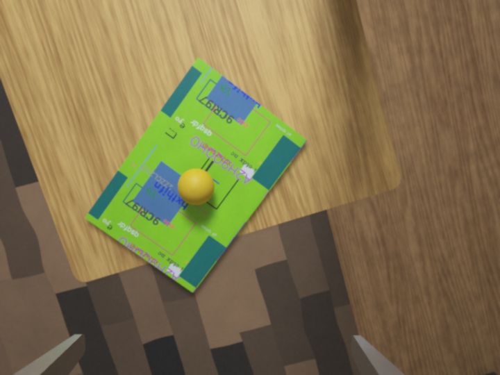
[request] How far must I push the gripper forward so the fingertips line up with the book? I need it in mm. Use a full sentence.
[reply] Counting only the direction the gripper points, the book is ahead of the jaw tips by 296mm.
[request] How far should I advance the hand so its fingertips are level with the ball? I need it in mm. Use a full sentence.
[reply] Moving straight along its axis, the tool tip reaches the level of the ball after 254mm.
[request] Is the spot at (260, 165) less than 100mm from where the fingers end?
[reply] No
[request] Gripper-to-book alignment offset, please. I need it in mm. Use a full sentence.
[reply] You point straight at the book after moving 69mm to the left and 80mm up.
